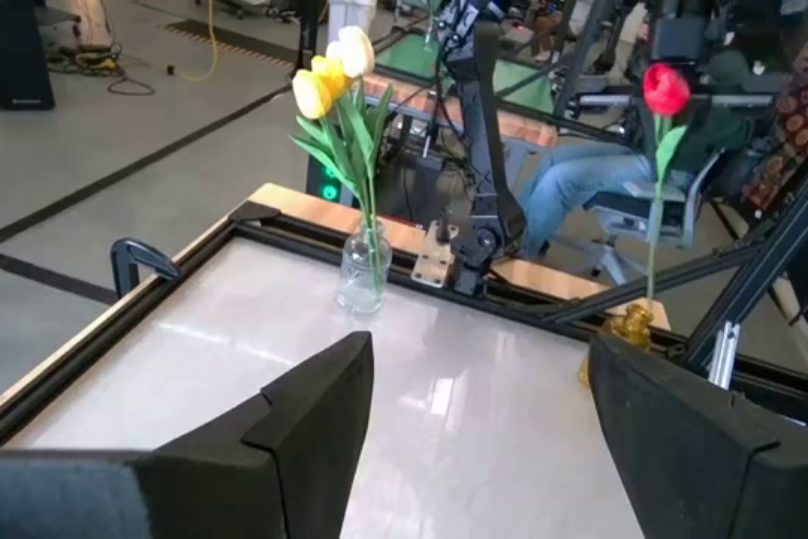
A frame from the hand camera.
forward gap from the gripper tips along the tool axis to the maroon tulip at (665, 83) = 37.6 centimetres.
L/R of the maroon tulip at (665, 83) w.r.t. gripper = Right.
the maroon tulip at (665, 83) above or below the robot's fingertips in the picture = Above.
